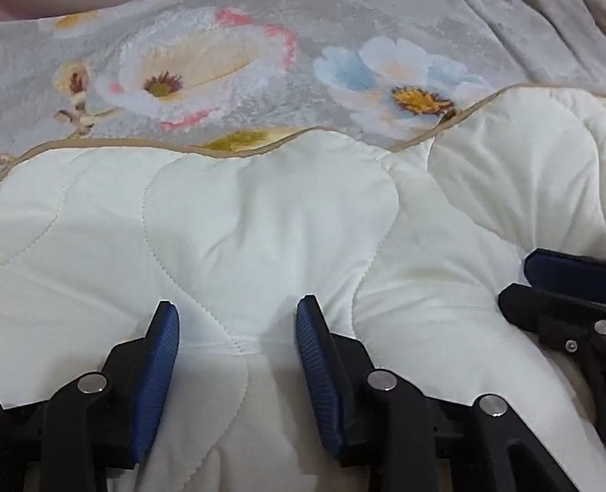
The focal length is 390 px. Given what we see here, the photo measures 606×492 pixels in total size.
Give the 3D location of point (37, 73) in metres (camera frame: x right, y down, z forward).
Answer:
(-0.250, -0.164, 0.277)

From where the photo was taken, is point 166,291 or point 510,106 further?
point 510,106

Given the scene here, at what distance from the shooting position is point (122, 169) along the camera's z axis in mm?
148

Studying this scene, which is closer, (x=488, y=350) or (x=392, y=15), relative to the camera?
(x=488, y=350)

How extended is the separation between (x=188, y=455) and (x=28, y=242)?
0.104m

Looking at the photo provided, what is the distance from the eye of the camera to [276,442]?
9.1 centimetres

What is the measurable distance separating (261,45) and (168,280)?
0.251m

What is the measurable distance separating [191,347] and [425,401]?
0.069 meters

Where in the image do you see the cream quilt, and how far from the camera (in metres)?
[268, 229], 0.136 metres

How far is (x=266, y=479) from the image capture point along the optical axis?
8.4cm

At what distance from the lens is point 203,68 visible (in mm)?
285

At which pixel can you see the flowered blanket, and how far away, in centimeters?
(238, 55), 29.0 centimeters

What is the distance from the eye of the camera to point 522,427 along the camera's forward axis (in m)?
0.066

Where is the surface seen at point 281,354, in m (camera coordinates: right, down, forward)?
(-0.006, 0.032, 0.111)

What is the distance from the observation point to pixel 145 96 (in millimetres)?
269

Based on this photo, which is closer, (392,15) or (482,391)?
(482,391)

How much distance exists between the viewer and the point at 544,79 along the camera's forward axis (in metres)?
0.321

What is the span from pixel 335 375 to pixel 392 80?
0.275m

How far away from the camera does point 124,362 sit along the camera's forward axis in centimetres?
8.1
